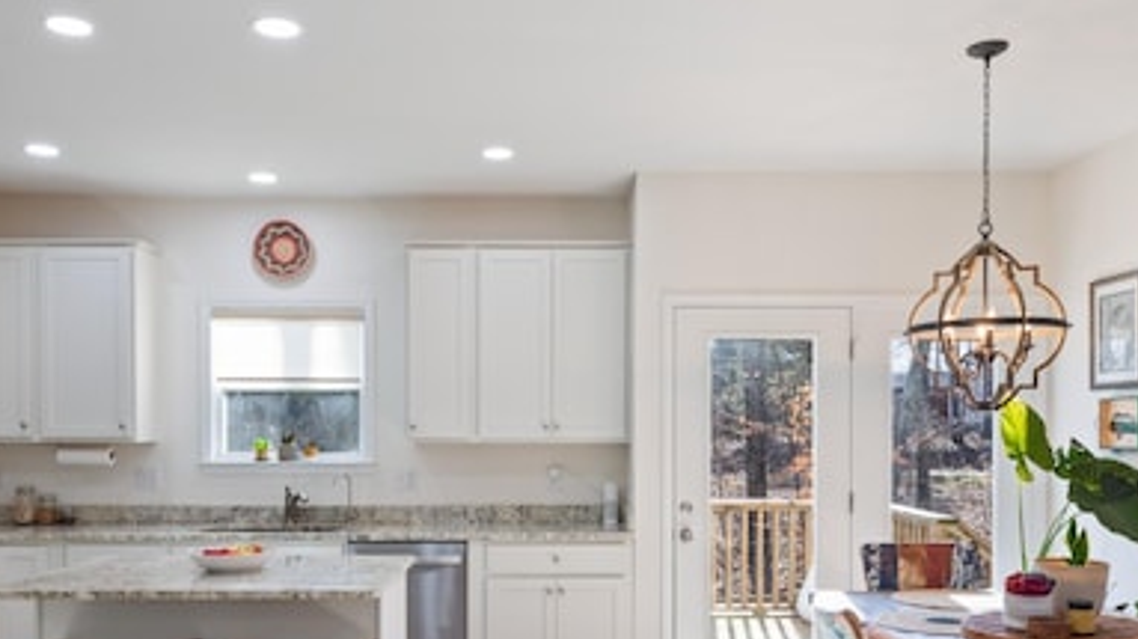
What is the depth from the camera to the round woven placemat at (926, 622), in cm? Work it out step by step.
Edge pixels: (879, 619), (961, 628)
True size across the line of sight ≈ 28.4 cm
Size in pixels = √((961 − 879)² + (628 − 619)²) = 82 px
Focal length ≈ 970 px
Depth = focal length × true size / size in pixels = 970 × 28.4 / 82 = 336.0 cm
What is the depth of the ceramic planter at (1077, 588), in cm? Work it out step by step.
Edge pixels: (1038, 567), (1109, 567)
True size across the line of sight ≈ 21.3 cm
Size in pixels = 1109 − 1038 = 71 px
Depth = focal length × true size / size in pixels = 970 × 21.3 / 71 = 291.0 cm
